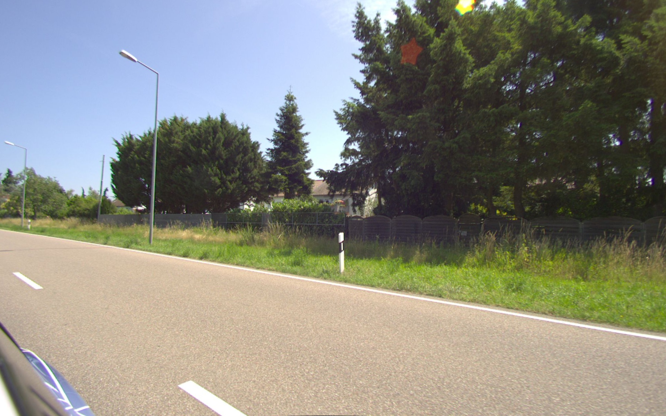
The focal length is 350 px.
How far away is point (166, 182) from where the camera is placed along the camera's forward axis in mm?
30189

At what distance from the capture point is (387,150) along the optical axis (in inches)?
753

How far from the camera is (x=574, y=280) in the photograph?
8000 mm

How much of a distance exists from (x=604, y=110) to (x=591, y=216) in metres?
4.60

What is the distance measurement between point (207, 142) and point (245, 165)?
3798mm

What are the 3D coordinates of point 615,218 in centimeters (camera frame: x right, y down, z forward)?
(1096, 43, 1317)

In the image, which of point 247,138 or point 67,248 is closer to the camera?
point 67,248

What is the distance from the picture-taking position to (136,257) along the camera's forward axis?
13053 mm

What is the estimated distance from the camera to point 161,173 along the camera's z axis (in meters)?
30.6

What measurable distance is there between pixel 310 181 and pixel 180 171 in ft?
37.0

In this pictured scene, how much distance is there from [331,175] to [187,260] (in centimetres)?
950

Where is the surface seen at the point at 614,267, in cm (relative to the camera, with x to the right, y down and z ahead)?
(658, 135, 794)

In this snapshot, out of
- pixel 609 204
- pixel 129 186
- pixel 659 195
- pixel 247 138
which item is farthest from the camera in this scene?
pixel 129 186

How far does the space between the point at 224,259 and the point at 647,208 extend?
49.9 feet

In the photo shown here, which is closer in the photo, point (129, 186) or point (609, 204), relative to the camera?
point (609, 204)

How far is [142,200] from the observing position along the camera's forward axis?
34.0 meters

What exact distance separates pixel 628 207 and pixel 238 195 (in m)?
26.2

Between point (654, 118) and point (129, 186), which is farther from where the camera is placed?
point (129, 186)

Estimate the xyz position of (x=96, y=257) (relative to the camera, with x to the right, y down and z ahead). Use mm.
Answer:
(-8624, 1828, 12897)

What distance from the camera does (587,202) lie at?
1366cm

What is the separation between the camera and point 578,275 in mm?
8044

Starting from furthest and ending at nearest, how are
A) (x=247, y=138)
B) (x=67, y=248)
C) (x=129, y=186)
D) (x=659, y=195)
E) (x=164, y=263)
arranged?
(x=129, y=186)
(x=247, y=138)
(x=67, y=248)
(x=659, y=195)
(x=164, y=263)

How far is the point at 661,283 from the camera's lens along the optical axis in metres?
6.99
